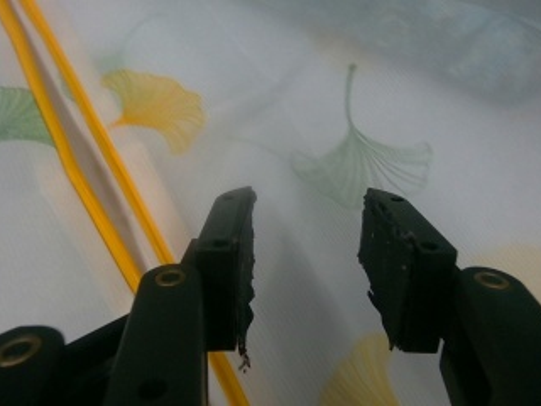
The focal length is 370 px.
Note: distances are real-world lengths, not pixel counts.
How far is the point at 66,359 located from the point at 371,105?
5.81 inches

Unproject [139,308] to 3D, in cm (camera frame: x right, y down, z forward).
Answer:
(-2.2, 1.8, 6.2)

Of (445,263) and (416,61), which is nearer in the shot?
(445,263)

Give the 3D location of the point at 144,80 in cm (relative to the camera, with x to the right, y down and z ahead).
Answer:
(-5.6, -5.5, 16.3)

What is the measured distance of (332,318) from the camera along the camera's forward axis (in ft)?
0.429

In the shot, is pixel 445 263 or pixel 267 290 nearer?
pixel 445 263

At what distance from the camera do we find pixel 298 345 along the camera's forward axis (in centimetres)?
12.7

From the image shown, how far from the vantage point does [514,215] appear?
0.488 feet

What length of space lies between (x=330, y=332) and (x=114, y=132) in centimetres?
11.7

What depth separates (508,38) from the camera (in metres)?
0.185

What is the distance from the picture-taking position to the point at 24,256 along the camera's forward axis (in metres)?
0.132

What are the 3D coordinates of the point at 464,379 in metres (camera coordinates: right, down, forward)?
(0.034, 0.031, 0.064)

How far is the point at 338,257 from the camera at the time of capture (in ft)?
0.456

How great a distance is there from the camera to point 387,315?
0.081m

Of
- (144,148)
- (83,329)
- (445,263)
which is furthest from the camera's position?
(144,148)

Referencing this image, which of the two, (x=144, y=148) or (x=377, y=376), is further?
(x=144, y=148)

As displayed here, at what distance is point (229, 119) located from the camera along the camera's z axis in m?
0.158

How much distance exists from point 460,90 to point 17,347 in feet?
0.612

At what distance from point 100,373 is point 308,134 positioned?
4.73 inches

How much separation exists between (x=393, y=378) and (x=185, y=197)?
0.099 meters

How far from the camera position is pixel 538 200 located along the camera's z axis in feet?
0.498

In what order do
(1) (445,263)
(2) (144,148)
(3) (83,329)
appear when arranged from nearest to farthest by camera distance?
(1) (445,263) < (3) (83,329) < (2) (144,148)

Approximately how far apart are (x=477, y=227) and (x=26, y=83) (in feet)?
0.657
